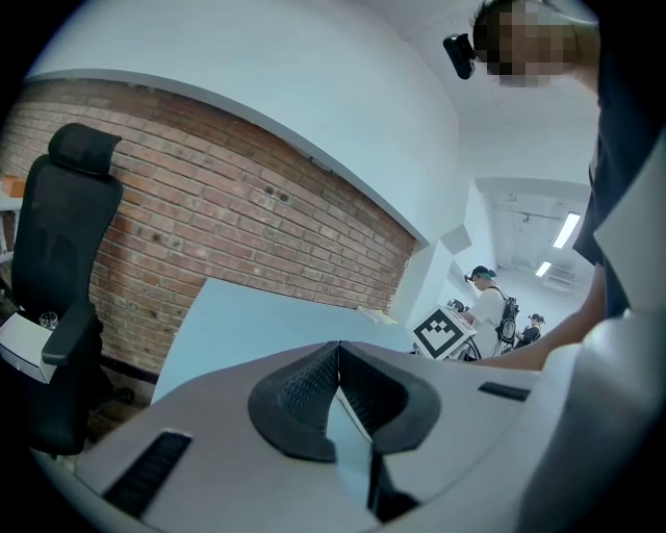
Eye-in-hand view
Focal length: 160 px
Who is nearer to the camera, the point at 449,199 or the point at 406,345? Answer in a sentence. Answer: Of the point at 406,345 and the point at 449,199, the one nearer the lens is the point at 406,345.
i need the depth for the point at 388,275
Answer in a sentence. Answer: The distance between the camera and the point at 388,275 comes out to 1166 mm.
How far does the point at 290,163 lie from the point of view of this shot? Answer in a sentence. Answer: Along the camera's viewing axis, the point at 290,163 is 642 mm out.
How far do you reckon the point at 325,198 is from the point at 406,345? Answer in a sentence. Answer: As the crow flies, the point at 325,198 to the point at 406,345 is 885 mm.
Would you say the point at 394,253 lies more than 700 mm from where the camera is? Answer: yes
